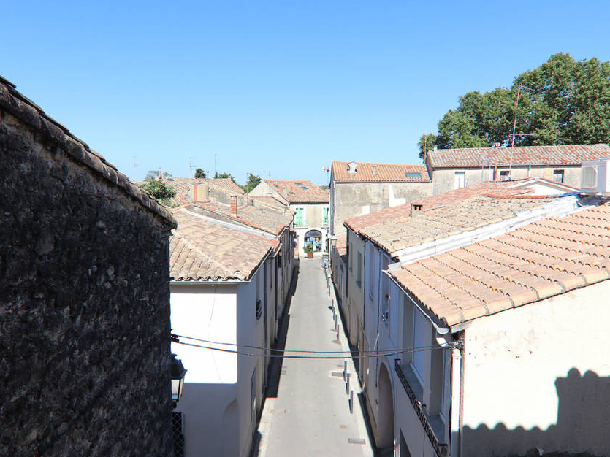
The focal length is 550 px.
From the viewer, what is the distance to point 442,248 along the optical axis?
9740 millimetres

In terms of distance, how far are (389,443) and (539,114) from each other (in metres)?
42.3

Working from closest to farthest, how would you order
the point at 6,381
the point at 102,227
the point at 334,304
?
1. the point at 6,381
2. the point at 102,227
3. the point at 334,304

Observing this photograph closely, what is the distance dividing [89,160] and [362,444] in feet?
37.3

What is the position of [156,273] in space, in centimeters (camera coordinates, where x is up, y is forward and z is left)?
(-47, 560, 153)

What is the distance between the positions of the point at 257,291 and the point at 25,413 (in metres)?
10.6

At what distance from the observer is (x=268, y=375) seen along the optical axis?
17420 millimetres

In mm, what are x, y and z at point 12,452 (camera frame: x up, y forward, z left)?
(-1242, 2926, 1614)

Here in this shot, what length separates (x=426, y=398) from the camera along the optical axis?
7.87 metres

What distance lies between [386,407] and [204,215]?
30.3 feet

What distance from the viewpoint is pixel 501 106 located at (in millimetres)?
50165

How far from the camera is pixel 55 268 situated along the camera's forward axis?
336 centimetres

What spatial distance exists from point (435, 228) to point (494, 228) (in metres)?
1.94

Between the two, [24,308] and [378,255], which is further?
[378,255]

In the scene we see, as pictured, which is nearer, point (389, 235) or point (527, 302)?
point (527, 302)

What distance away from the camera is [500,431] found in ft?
19.7

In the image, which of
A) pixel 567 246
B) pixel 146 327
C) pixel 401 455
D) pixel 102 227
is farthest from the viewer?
pixel 401 455

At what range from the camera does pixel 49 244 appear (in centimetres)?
325

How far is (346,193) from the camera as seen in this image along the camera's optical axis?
133ft

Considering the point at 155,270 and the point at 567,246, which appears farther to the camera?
the point at 567,246

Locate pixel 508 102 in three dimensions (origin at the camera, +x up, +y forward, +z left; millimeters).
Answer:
(11059, 49923, -17868)

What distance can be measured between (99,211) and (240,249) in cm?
878

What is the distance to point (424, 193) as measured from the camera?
40.8 meters
